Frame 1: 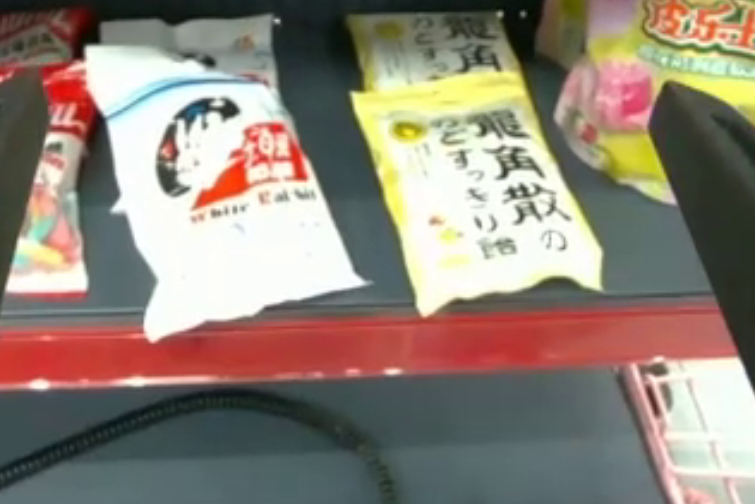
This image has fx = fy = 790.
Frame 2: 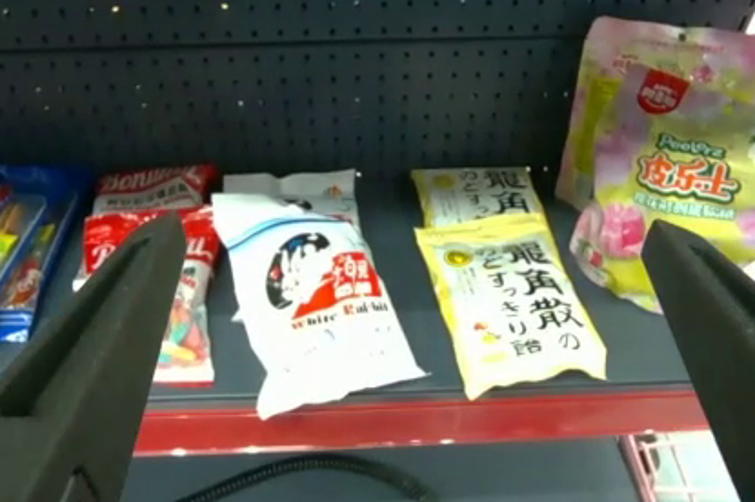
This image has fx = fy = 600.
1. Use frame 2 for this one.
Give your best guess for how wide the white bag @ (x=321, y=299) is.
Close to 11.8 centimeters.
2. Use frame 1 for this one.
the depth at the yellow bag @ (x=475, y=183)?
Around 50.7 centimeters.
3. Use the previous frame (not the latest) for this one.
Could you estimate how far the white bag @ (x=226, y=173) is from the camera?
It's roughly 47.8 centimeters from the lens.
